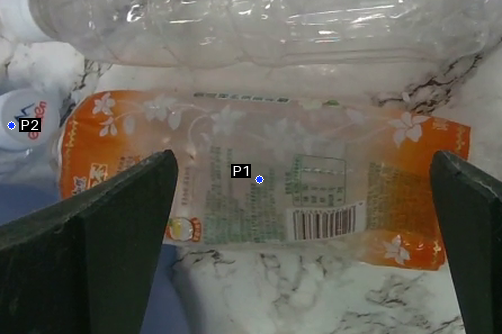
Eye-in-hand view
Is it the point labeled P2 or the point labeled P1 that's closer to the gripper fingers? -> I'd say the point labeled P1.
